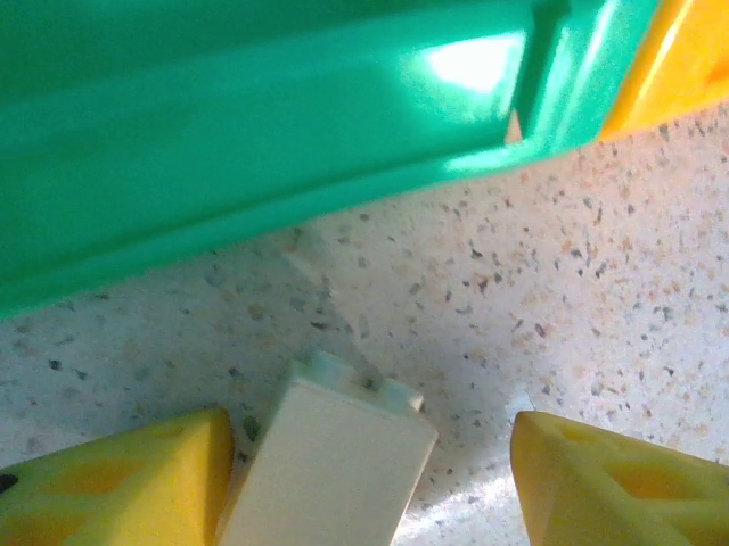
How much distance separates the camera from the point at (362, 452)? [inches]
about 3.2 in
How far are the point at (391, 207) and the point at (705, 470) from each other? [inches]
about 2.8 in
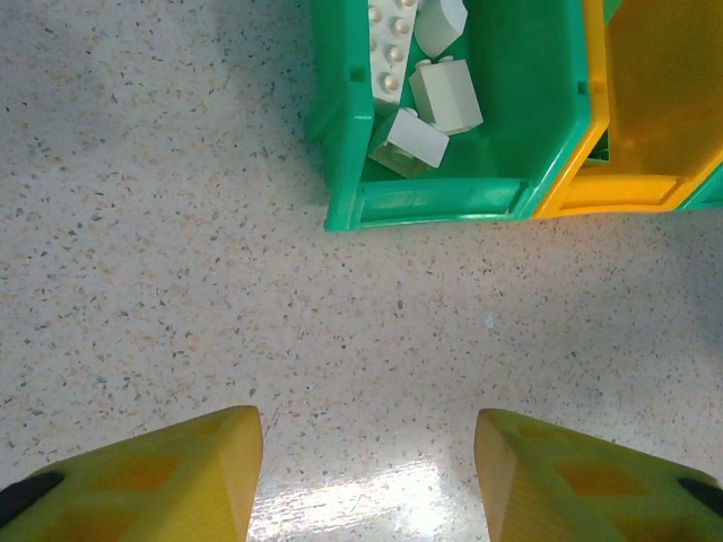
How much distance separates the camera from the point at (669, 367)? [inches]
about 13.1 in
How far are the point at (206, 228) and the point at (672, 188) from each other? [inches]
about 11.1 in
